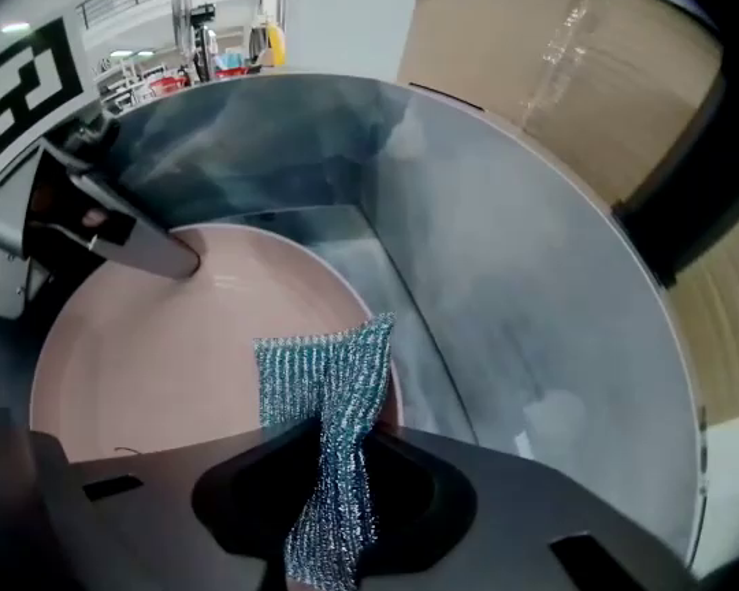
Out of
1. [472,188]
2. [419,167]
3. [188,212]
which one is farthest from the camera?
[188,212]

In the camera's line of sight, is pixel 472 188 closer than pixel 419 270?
Yes

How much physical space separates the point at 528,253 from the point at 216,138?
214 millimetres

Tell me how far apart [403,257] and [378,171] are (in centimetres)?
8.0

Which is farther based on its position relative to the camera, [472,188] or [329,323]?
[329,323]

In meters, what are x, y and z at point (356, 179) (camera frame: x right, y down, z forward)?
(-0.012, -0.122, 0.206)

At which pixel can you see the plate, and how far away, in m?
(156,376), 0.092 m

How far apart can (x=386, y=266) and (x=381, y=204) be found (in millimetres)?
56

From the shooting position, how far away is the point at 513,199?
7.8 cm

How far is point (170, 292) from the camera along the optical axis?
0.116 metres

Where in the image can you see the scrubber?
(327, 419)

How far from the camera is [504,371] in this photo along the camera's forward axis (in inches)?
3.83

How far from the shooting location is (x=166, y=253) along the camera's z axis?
9.4 centimetres

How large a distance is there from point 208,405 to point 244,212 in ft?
0.587

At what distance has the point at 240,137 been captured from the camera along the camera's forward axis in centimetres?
12.6

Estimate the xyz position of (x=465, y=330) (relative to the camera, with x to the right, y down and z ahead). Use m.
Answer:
(0.059, 0.020, 0.121)

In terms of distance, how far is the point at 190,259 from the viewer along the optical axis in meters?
0.116

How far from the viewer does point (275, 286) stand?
0.461ft

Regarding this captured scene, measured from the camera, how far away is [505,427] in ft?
0.315
